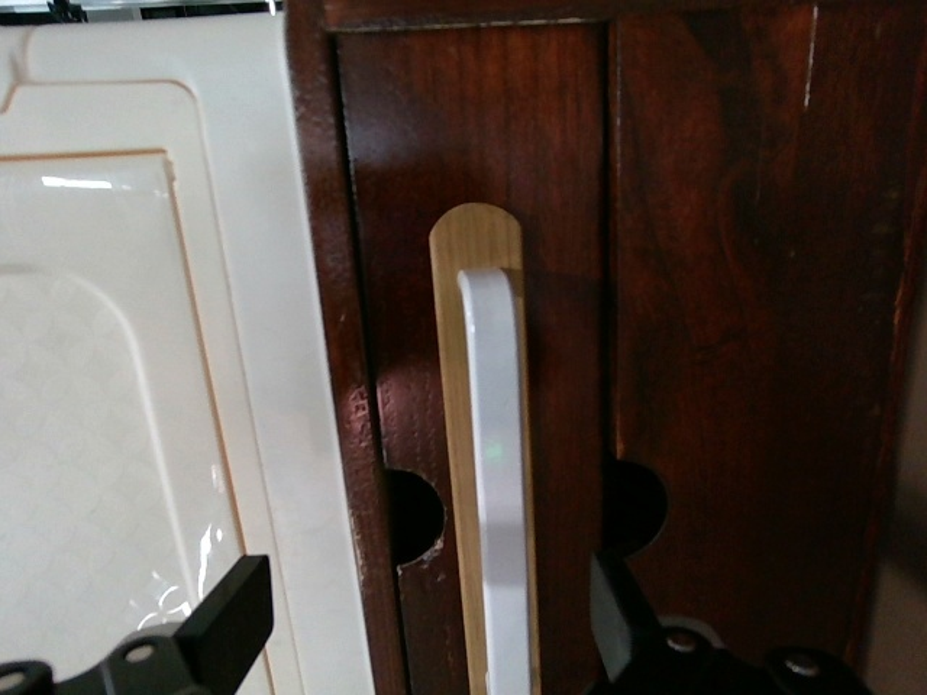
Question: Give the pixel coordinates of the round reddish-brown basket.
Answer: round reddish-brown basket not found

